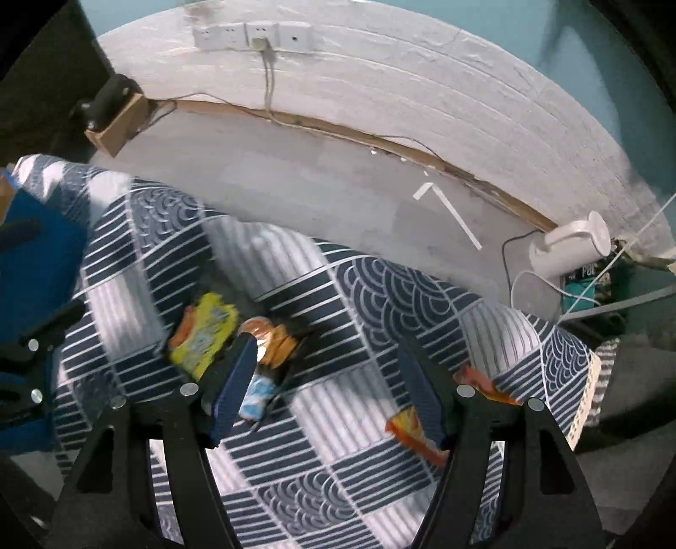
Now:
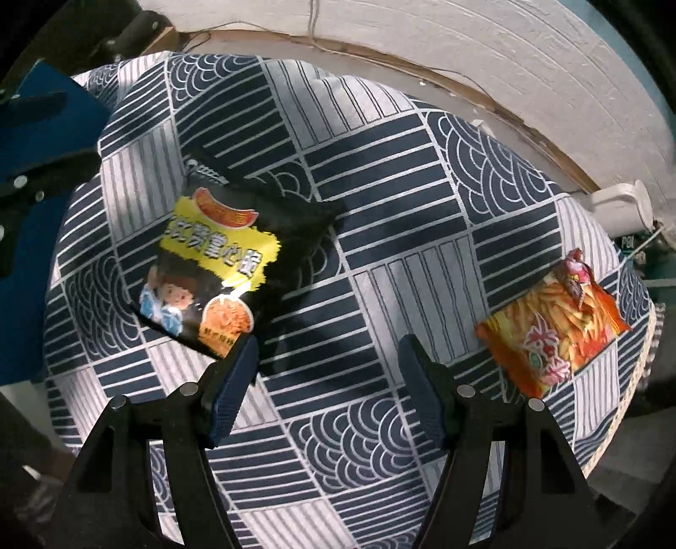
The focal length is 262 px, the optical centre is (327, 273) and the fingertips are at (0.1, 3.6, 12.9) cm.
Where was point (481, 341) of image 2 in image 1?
[390, 432]
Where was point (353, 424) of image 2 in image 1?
[303, 488]
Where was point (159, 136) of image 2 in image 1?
[133, 277]
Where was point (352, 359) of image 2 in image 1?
[296, 447]
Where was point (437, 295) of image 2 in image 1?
[351, 404]
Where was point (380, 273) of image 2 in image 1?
[306, 392]
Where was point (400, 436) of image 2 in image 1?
[338, 496]
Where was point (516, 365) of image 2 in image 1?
[420, 448]
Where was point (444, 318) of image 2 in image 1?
[360, 418]
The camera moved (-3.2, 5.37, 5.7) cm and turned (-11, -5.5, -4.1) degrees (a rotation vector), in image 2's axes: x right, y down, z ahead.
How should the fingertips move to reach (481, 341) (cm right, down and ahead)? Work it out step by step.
In image 1: (390, 432)
Lens distortion: too large to triangulate
Depth by eye ≈ 13.9 cm
Right of the camera ≈ 9.6 cm
Down from the camera ≈ 4.2 cm
From the fingertips = (right, down, depth) − fingertips = (9.6, 4.2, 13.9) − (0.1, 3.6, 12.9) = (9.5, 0.6, 1.0) cm
Is that point where the fingertips would close? no
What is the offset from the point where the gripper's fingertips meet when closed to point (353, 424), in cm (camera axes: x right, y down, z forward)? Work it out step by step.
In image 1: (303, 488)
Lens distortion: too large to triangulate
Depth by eye ≈ 14.4 cm
Right of the camera ≈ 1.6 cm
Down from the camera ≈ 9.5 cm
From the fingertips = (right, down, depth) − fingertips = (1.6, 9.5, 14.4) − (0.1, 3.6, 12.9) = (1.5, 5.9, 1.5) cm
Is that point where the fingertips would close? no
